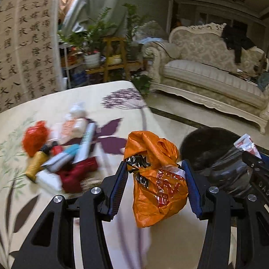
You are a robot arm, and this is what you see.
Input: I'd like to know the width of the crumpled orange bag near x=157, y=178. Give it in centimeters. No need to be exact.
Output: 4 cm
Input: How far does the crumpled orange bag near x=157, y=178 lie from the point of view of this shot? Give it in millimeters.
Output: 101 mm
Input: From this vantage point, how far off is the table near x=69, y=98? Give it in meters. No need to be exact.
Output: 0.34 m
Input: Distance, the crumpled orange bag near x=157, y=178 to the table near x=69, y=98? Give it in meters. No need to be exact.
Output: 0.38 m
